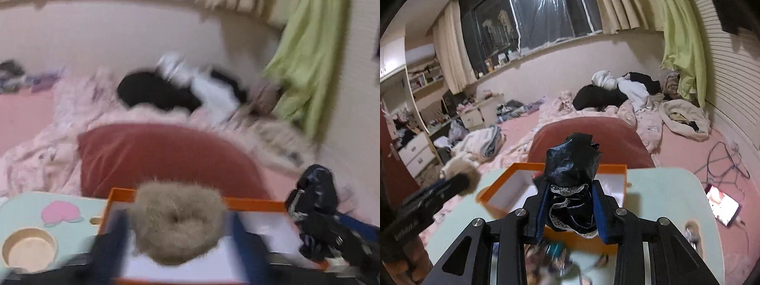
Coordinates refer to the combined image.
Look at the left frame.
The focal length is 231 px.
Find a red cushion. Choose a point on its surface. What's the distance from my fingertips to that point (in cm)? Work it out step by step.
Where the fingertips would meet: pixel (178, 214), depth ≈ 13.1 cm
Red cushion: pixel (164, 159), depth ≈ 37.5 cm
Ahead = object depth - fingertip depth = 37.5 - 13.1 = 24.4 cm
Right of the fingertips ≈ -2.2 cm
Down from the fingertips ≈ -2.8 cm
Straight-line distance = √(ahead² + right² + down²) = √(24.4² + (-2.2)² + (-2.8)²) = 24.7 cm
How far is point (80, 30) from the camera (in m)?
1.112
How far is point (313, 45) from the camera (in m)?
0.812
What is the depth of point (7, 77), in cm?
104.1
